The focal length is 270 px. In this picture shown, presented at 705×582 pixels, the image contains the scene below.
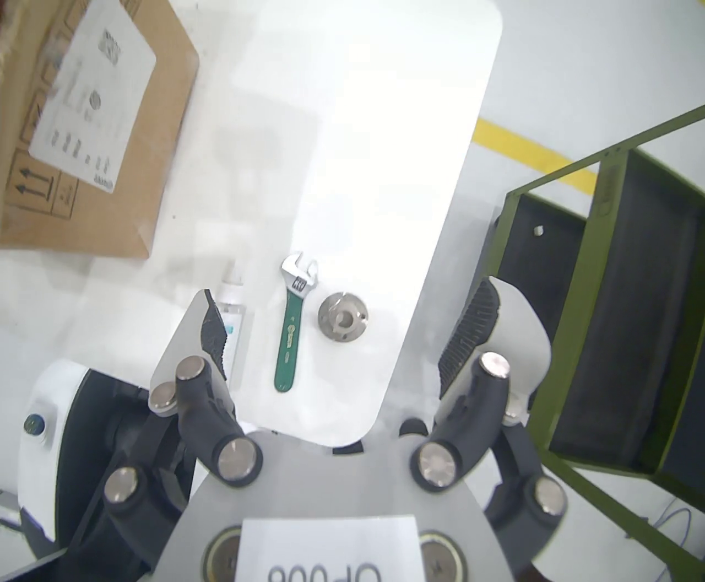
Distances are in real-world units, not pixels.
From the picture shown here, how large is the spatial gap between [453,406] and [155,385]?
0.093 m

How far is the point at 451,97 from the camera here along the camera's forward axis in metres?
0.306

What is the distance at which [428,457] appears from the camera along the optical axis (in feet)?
0.183

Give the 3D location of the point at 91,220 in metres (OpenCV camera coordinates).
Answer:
(-0.201, -0.047, 0.201)

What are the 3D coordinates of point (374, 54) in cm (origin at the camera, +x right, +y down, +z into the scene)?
(3.7, -26.5, 29.9)

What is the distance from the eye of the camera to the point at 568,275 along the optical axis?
81.9cm

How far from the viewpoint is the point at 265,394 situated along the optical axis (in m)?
0.296

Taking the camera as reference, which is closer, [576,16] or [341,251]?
[341,251]

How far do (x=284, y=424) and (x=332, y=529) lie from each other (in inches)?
11.28

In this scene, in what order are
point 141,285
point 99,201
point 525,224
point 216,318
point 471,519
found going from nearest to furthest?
1. point 471,519
2. point 216,318
3. point 99,201
4. point 141,285
5. point 525,224

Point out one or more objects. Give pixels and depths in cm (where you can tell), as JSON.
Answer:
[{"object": "green metal cart", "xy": [605, 308]}, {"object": "small bottle", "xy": [234, 314], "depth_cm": 26.9}, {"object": "green-handled wrench", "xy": [294, 324], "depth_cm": 29.0}, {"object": "round metal flange", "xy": [342, 317], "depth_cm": 28.4}]

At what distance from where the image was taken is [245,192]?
0.958 feet

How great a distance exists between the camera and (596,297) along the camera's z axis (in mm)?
517

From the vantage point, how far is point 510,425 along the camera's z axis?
7.8 cm

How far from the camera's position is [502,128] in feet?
3.167

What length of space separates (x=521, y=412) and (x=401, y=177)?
0.276 meters

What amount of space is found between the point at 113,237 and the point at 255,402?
0.217 m

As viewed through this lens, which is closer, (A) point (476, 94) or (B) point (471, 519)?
(B) point (471, 519)
